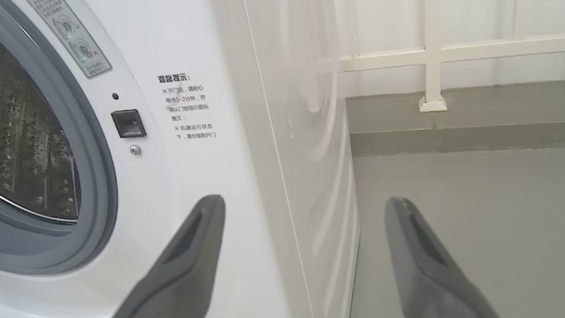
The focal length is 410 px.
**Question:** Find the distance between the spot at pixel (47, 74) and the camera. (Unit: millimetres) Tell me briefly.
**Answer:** Maybe 308 millimetres.

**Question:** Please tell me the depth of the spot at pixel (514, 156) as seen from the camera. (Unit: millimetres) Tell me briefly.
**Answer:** About 1018 millimetres.

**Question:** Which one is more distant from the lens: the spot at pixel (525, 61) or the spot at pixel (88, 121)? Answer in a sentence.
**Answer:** The spot at pixel (525, 61) is further.

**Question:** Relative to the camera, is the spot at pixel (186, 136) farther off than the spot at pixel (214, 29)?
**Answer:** Yes

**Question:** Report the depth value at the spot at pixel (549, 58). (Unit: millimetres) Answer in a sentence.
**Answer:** I'd estimate 1139 millimetres.

